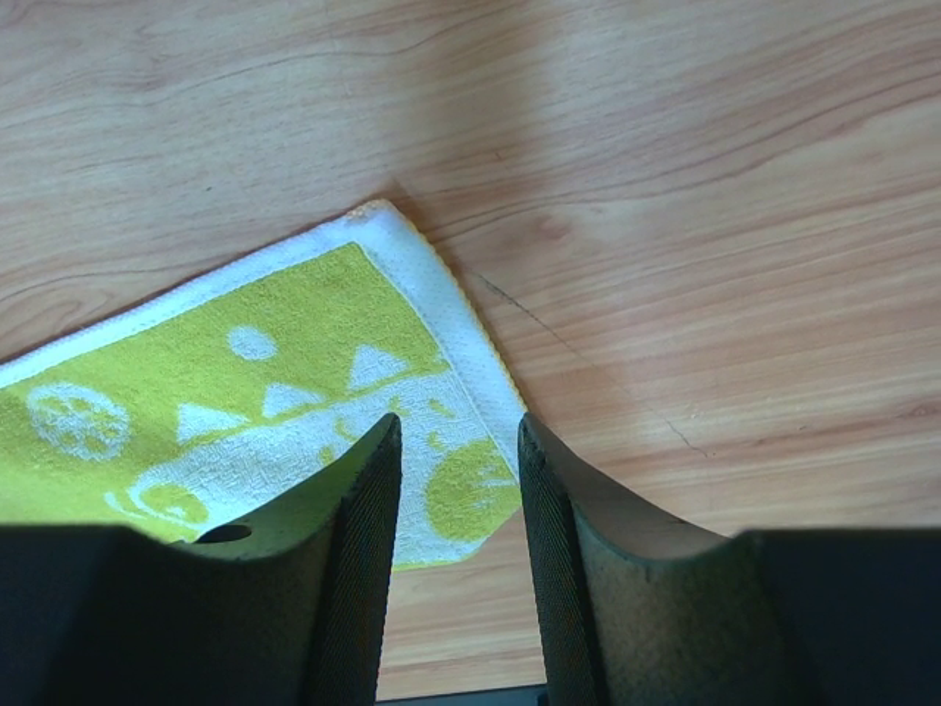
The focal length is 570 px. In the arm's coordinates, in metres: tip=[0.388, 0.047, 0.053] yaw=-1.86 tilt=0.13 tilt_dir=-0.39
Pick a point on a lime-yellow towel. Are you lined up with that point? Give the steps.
Lime-yellow towel: pixel (165, 419)
Going straight down, the gripper lands at: (459, 348)
Gap right in the picture ≈ -0.101 m
Gap up in the picture ≈ -0.032 m
Picture right, in the arm's axes = (cos(yaw), sin(yaw)) = (cos(-1.86), sin(-1.86)) = (-0.285, -0.958)
Picture up, in the arm's axes = (-sin(yaw), cos(yaw)) = (0.958, -0.285)
Move = gap right × picture right + gap up × picture up = -0.101 × (-0.285, -0.958) + (-0.032) × (0.958, -0.285) = (-0.002, 0.106) m
New position = tip + move = (0.388, 0.047) + (-0.002, 0.106) = (0.386, 0.153) m
Length of the move = √((-0.002)² + 0.106²) = 0.106 m
Lined up (within 0.02 m)? 0.106 ≥ 0.02, so no
